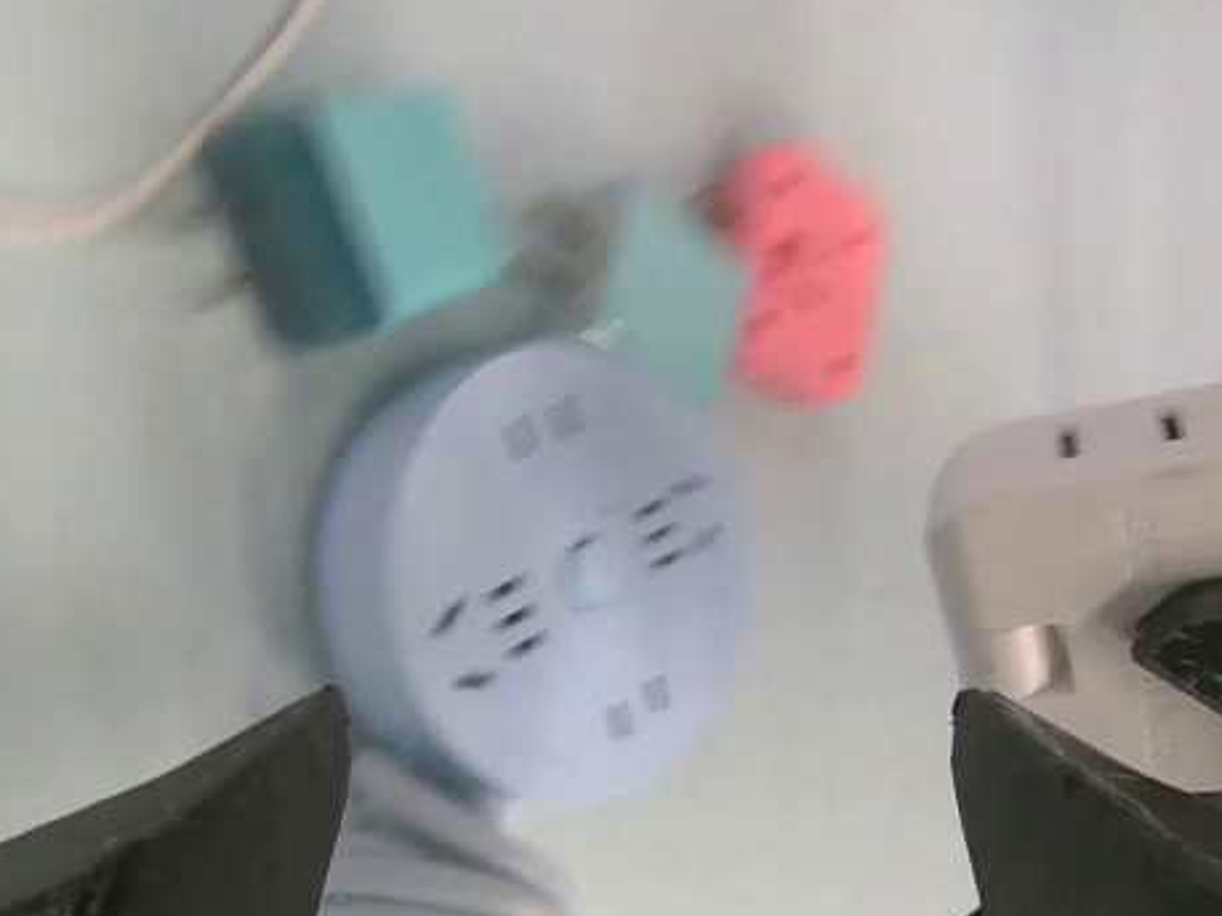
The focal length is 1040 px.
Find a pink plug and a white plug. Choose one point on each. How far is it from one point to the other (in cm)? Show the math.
Pink plug: at (805, 232), depth ≈ 29.3 cm
White plug: at (1071, 517), depth ≈ 13.9 cm
Offset across the image ≈ 9.3 cm
Depth offset = 29.3 - 13.9 = 15.4 cm
Total distance = sqrt(offset across the image^2 + depth offset^2) = sqrt(9.3^2 + 15.4^2) = 18.0 cm
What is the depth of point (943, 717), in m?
0.38
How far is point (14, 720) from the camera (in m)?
0.18
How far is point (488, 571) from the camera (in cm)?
20.8
